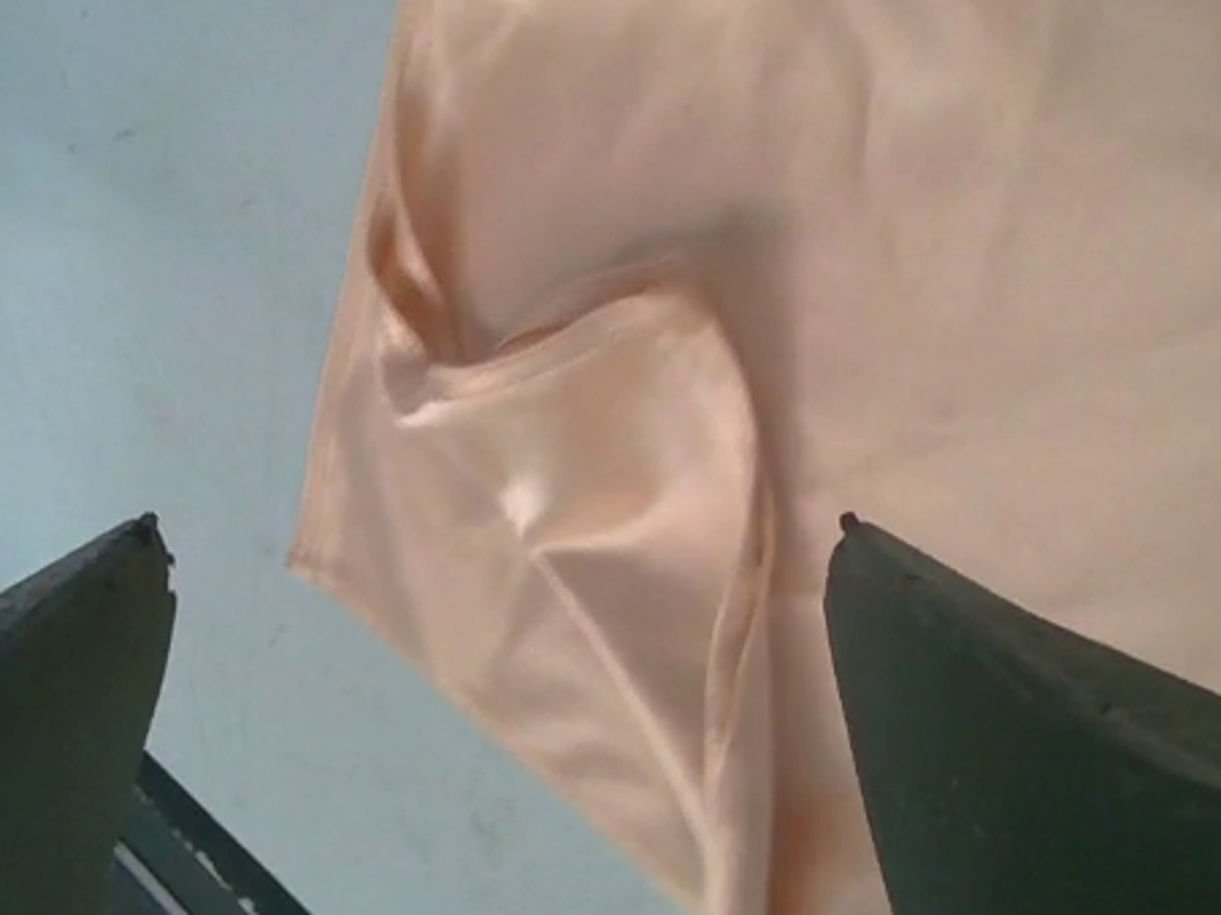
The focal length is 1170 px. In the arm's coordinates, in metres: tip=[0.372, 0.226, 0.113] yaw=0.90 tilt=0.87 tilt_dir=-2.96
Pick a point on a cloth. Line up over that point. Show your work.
Cloth: pixel (981, 193)
Going straight down, the gripper lands at: (848, 353)
Error right in the image ≈ 0.021 m
Error up in the image ≈ 0.033 m
Image right, in the arm's axes = (cos(yaw), sin(yaw)) = (cos(0.90), sin(0.90)) = (0.622, 0.783)
Image up, in the arm's axes = (-sin(yaw), cos(yaw)) = (-0.783, 0.622)
Move = error right × image right + error up × image up = 0.021 × (0.622, 0.783) + 0.033 × (-0.783, 0.622) = (-0.013, 0.037) m
Goal = tip + move = (0.372, 0.226) + (-0.013, 0.037) = (0.359, 0.263) m
Length of the move = √((-0.013)² + 0.037²) = 0.039 m
Lined up before moving (within 0.02 m)? 0.039 ≥ 0.02, so no
